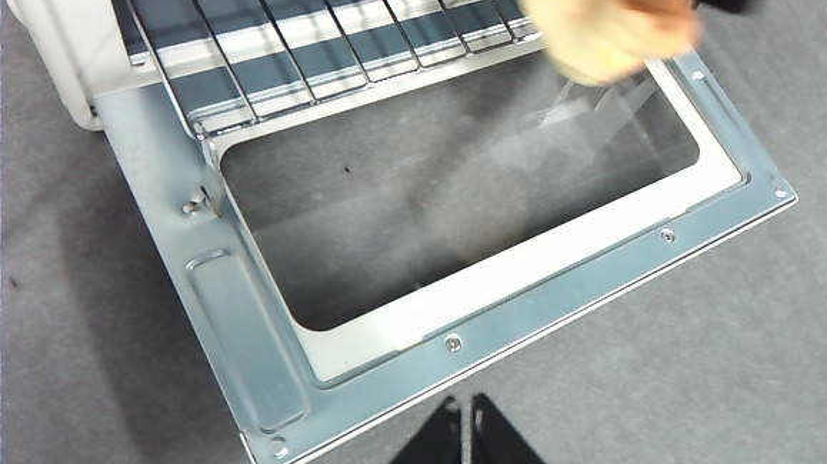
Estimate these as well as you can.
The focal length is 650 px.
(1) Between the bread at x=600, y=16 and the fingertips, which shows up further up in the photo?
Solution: the bread at x=600, y=16
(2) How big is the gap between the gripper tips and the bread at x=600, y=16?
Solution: 13 cm
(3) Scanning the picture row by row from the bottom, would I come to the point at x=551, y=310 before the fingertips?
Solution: no
